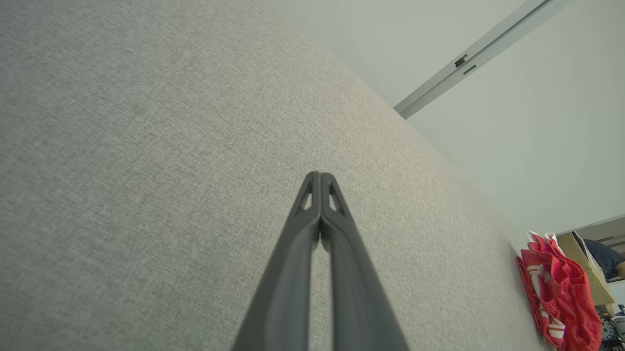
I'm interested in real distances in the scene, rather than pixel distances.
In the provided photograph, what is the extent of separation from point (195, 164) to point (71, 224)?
6.7 cm

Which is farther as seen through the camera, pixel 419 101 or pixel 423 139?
pixel 419 101

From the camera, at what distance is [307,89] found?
271 mm

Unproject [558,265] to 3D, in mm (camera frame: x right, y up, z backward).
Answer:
(388, -152, -346)

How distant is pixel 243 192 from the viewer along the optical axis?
165 millimetres

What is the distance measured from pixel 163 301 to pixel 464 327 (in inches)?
11.35

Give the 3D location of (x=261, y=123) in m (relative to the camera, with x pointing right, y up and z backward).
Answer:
(-0.041, 0.039, -0.203)

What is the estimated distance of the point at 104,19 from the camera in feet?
0.534

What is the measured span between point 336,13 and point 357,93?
0.367m

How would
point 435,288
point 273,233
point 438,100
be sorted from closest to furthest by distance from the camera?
point 273,233 < point 435,288 < point 438,100

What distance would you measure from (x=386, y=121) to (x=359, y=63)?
380 mm

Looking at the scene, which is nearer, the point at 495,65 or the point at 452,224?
the point at 452,224

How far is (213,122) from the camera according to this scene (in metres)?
0.175

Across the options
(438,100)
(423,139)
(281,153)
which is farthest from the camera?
(438,100)

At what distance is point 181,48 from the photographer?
0.191 metres

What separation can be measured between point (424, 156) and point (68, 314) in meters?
0.428

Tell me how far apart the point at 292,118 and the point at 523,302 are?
1.526ft

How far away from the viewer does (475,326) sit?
254mm

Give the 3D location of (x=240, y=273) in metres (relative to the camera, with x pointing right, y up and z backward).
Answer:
(-0.042, -0.063, -0.143)

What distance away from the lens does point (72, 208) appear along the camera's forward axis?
0.109 meters

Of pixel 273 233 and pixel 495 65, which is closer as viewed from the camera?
pixel 273 233

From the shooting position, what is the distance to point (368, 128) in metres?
0.316

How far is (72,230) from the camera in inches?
4.18
